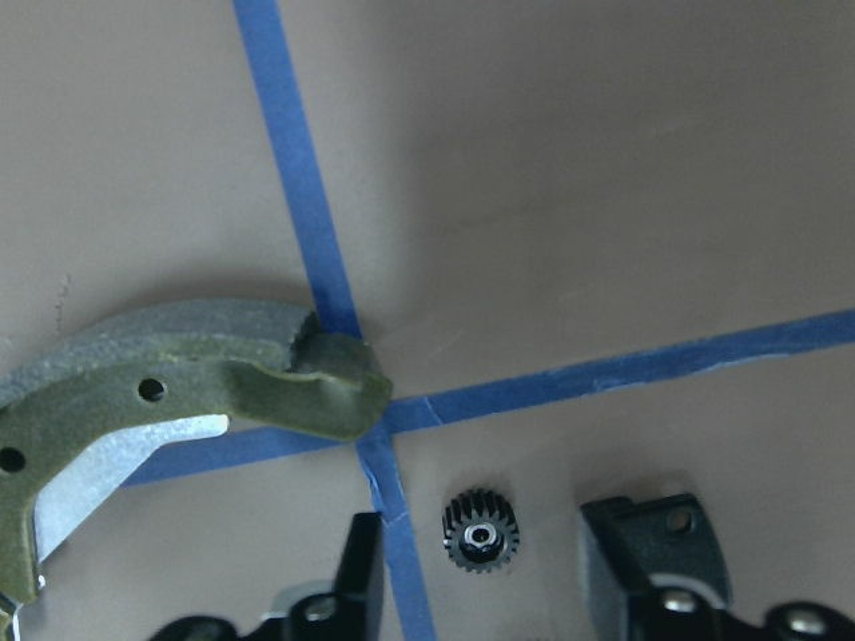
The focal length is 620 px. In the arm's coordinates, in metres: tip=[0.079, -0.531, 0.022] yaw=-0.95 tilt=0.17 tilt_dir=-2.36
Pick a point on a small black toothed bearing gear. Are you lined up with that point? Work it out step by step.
Small black toothed bearing gear: at (478, 521)
Spot straight below the gripper: (469, 485)
Error right in the picture ≈ 0.003 m
Error up in the picture ≈ -0.010 m
Picture right, in the arm's axes = (cos(yaw), sin(yaw)) = (cos(-0.95), sin(-0.95)) = (0.582, -0.813)
Picture up, in the arm's axes = (-sin(yaw), cos(yaw)) = (0.813, 0.582)
Move = error right × picture right + error up × picture up = 0.003 × (0.582, -0.813) + (-0.010) × (0.813, 0.582) = (-0.006, -0.008) m
Goal = tip + move = (0.079, -0.531) + (-0.006, -0.008) = (0.073, -0.539) m
Distance to move = √((-0.006)² + (-0.008)²) = 0.010 m
Lined up (within 0.02 m)? 0.010 < 0.02, so yes
